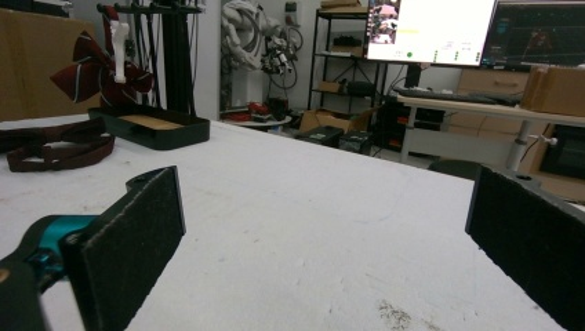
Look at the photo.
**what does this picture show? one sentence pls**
It's a gripper's view across a white table in a cluttered lab, with a dark red bow tie on a stand at the left and screens on a desk in the background.

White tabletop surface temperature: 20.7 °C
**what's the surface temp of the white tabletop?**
The white tabletop's surface temperature is 20.7 °C.

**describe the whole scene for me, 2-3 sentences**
A gripper's two dark jaws are open over a white tabletop with nothing between them. On the left of the table are a dark red patterned bow tie hanging on a stand, a dark tray and a dark red strap-like item. Behind it is a cluttered lab or workshop with a robot arm, a black shelf, cardboard boxes and a desk with screens.

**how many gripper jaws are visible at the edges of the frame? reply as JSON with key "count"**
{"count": 2}

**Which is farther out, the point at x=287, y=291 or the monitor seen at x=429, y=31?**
monitor seen at x=429, y=31

